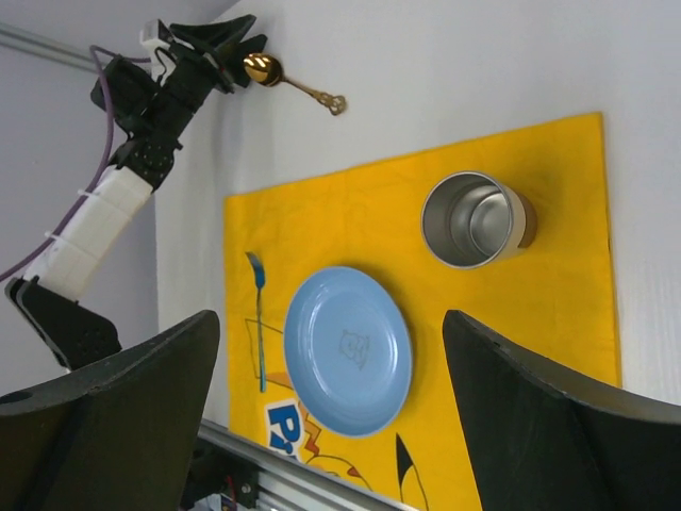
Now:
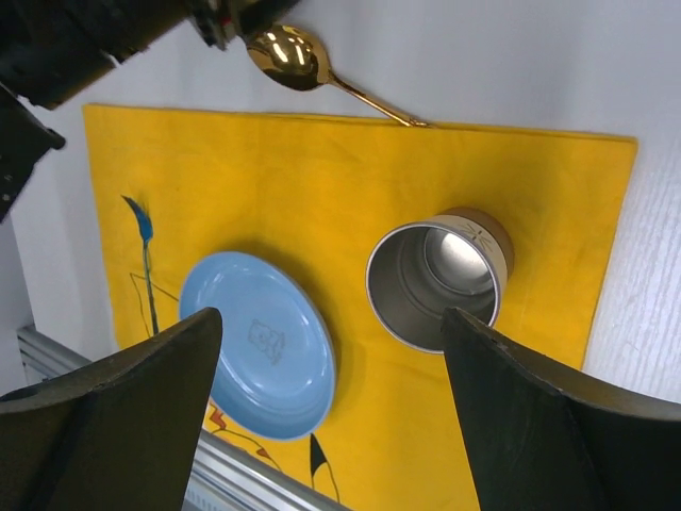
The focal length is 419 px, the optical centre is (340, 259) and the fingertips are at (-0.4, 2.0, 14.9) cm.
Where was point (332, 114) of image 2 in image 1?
[394, 155]
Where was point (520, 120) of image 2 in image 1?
[520, 122]
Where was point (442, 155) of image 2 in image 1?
[471, 160]
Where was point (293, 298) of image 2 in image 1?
[373, 299]
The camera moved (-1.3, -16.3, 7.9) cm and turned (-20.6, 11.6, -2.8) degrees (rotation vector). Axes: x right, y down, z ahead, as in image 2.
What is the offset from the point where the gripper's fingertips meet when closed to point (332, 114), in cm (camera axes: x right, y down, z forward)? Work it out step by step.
In image 1: (394, 155)
Lens distortion: small
Corrected for the turn = (394, 155) rotated by (20.6, -11.6, 2.8) degrees = (320, -27)
Parallax in y = -27 − 114 = -141 px
Pixels from centre = -27 − 259 = -286 px
Depth = (focal length × move down − pixels from centre × move ahead) / parallax = (419 × (-16.3) − (-286) × 7.9) / (-141) = (-6829.7 − (-2259.4)) / (-141) = -4570.3 / (-141) = 32.4 cm
Right of the camera = (x − centre x) × depth / focal length = (332 − 340) × 32.4 / 419 = -0.6 cm
Down from the camera = (y − centre y) × depth / focal length = (114 − 259) × 32.4 / 419 = -11.2 cm
Offset = (right, down, depth) − fingertips = (-0.6, -11.2, 32.4) − (-0.4, 2.0, 14.9) = (-0.2, -13.2, 17.5) cm
Between the fingers? no
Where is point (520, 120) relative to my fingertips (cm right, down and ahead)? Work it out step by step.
In image 1: (520, 122)
Lens distortion: small
Corrected for the turn = (520, 122) rotated by (20.6, -11.6, 2.8) degrees = (462, -49)
Parallax in y = -49 − 120 = -169 px
Pixels from centre = -49 − 259 = -308 px
Depth = (focal length × move down − pixels from centre × move ahead) / parallax = (419 × (-16.3) − (-308) × 7.9) / (-169) = (-6829.7 − (-2433.2)) / (-169) = -4396.5 / (-169) = 26.0 cm
Right of the camera ≈ 11.3 cm
Down from the camera ≈ -8.7 cm
Offset = (right, down, depth) − fingertips = (11.3, -8.7, 26.0) − (-0.4, 2.0, 14.9) = (11.7, -10.7, 11.1) cm
Between the fingers? no
